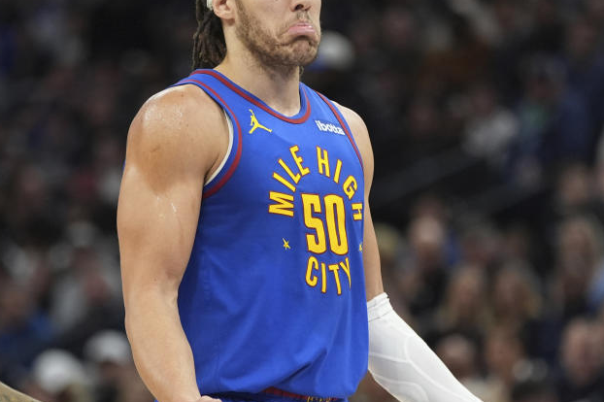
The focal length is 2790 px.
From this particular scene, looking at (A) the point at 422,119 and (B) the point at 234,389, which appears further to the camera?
(A) the point at 422,119

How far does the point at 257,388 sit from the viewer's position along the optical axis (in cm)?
794

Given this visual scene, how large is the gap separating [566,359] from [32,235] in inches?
375

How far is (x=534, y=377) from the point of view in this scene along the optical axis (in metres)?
17.0

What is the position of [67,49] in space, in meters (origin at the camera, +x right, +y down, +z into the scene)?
(-2.68, -1.73, 31.87)

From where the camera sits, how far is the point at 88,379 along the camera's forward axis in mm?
21859

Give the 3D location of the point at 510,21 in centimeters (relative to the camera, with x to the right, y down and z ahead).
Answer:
(202, -173, 2696)

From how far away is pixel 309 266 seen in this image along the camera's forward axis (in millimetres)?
8258

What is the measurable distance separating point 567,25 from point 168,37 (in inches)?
237

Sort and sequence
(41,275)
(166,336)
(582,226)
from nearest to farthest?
(166,336), (582,226), (41,275)

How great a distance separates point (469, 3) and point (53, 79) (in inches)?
200

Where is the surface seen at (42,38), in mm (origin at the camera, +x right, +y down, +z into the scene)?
(-2996, -1876, 32218)

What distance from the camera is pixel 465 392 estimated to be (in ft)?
29.6

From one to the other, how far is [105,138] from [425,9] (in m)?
3.71

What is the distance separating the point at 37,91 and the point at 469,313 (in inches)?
489

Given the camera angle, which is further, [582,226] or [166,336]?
[582,226]

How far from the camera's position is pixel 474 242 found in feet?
71.5

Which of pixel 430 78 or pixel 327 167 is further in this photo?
pixel 430 78

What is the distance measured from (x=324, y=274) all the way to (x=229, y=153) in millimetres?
483

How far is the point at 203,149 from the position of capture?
8.05m

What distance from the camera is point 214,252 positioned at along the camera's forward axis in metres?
8.11

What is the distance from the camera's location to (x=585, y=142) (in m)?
23.5

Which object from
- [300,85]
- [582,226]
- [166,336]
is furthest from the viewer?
[582,226]
